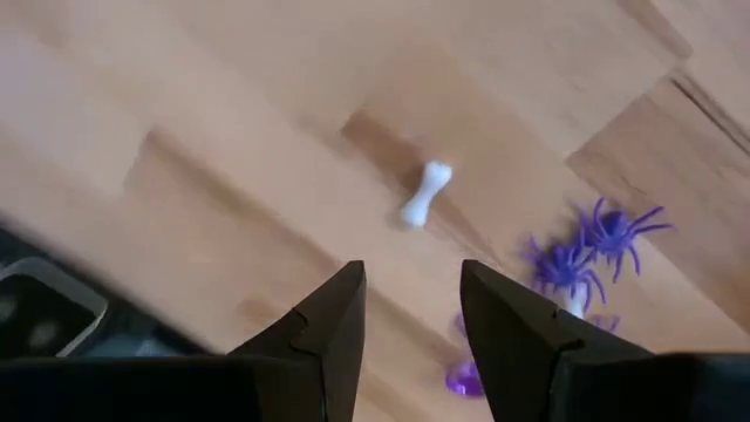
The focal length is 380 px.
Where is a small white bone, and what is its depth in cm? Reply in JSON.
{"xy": [427, 192], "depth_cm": 13.6}
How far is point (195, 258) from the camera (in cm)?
16.9
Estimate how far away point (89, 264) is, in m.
0.182
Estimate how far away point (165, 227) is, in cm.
16.3
